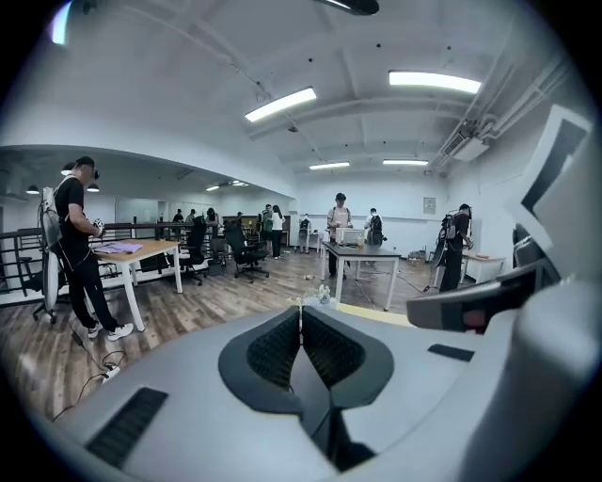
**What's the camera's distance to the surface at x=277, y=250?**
396.0 cm

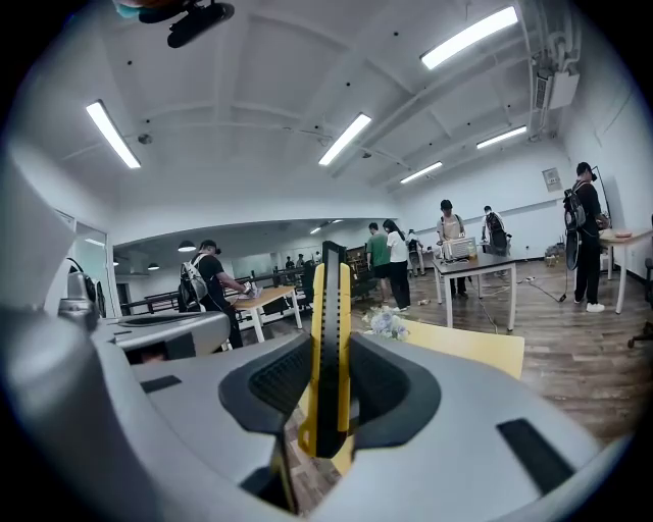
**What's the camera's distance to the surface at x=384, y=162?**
357.9 cm

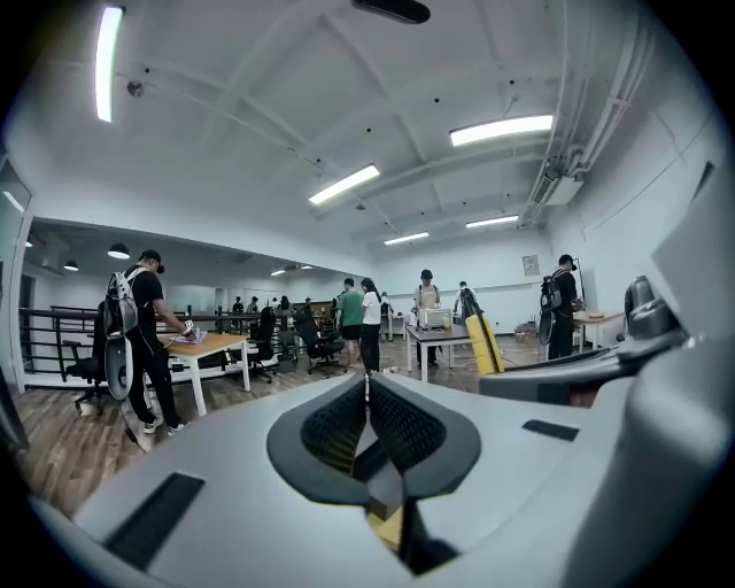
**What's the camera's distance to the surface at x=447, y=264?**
484.9 cm

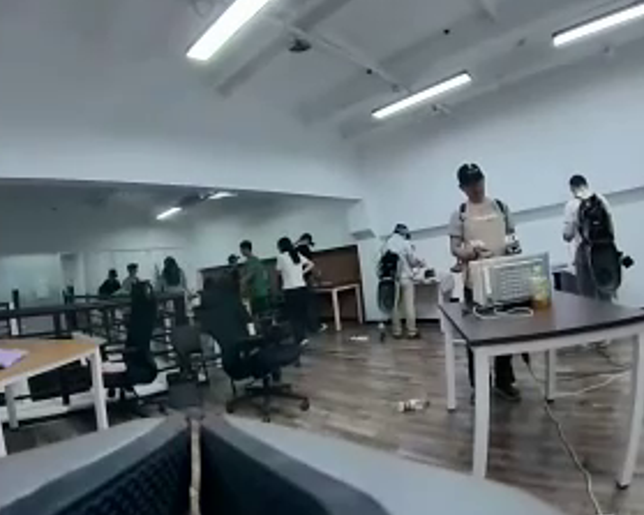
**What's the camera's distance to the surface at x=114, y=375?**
202.3 cm

